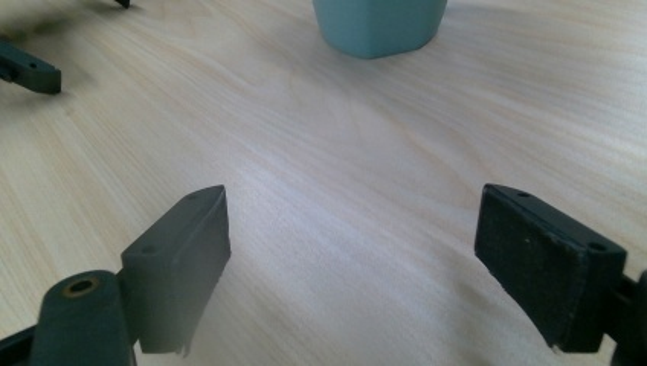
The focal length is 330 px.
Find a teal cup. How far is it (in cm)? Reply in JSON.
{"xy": [374, 28], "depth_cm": 16.6}
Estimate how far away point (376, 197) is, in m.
0.138
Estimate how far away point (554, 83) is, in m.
0.160
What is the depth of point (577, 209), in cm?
12.5
